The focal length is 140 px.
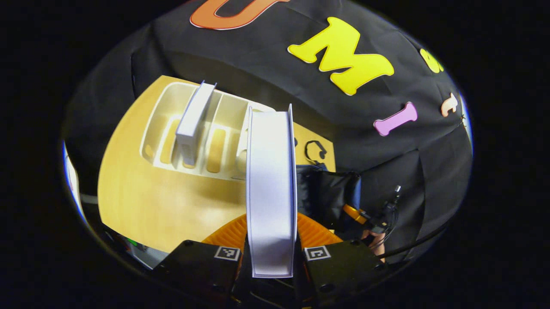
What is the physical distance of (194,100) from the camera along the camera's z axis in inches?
8.52

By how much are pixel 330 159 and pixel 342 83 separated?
0.499m

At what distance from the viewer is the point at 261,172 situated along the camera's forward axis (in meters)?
0.105

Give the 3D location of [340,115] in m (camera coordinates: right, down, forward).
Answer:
(0.317, -0.221, 0.576)

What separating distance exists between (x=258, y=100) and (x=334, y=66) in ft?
1.174

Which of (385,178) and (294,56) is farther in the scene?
(385,178)

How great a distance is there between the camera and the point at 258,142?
11.2cm

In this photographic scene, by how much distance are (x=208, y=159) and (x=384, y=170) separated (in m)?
1.068

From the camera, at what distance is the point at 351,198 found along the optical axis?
0.382 meters

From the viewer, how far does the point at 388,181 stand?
70.3 centimetres

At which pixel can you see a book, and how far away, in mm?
[270, 188], 102 mm

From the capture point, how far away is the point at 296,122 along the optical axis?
686 mm

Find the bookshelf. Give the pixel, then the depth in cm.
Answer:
(167, 107), 29.4 cm

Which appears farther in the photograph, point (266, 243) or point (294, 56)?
point (294, 56)

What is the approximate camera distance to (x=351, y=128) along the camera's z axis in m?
0.650

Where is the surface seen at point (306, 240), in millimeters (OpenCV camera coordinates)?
(24, 72, 82)

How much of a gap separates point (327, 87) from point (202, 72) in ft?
1.658

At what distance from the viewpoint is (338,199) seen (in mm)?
425

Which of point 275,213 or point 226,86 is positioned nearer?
point 275,213
